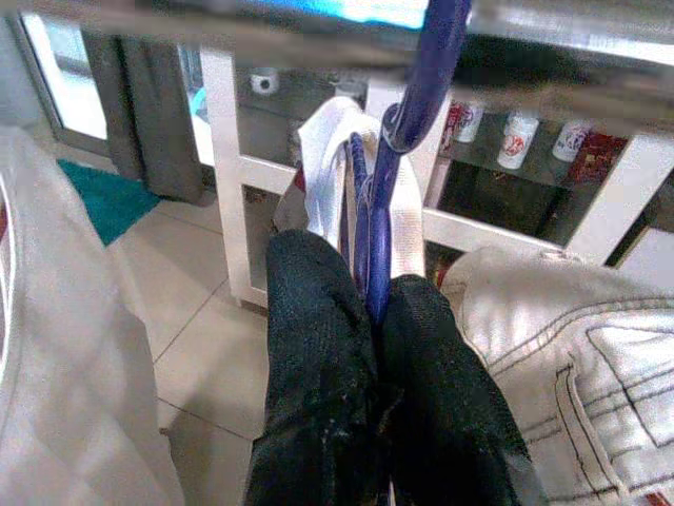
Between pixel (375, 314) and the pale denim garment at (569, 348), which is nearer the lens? pixel (375, 314)
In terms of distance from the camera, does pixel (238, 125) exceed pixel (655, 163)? Yes
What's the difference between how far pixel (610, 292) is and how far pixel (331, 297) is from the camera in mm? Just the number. 123
